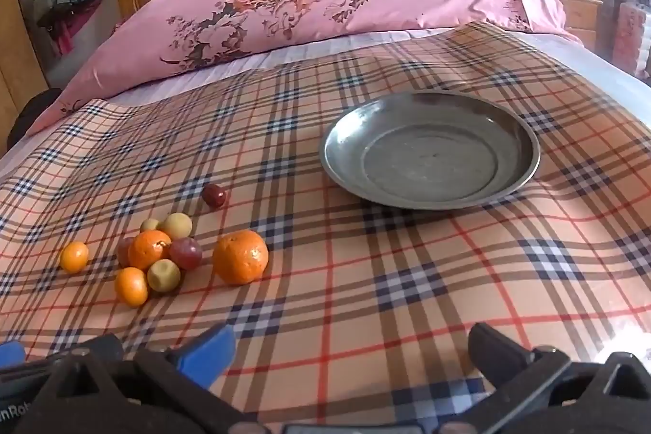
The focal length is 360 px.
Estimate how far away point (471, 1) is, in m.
0.81
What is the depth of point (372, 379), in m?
0.15
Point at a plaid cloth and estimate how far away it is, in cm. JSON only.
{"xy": [615, 252], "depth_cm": 22.2}
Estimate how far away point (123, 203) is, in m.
0.38
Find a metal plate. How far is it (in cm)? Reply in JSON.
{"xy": [418, 150], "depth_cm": 35.8}
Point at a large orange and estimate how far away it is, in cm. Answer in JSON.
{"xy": [239, 258], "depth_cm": 24.8}
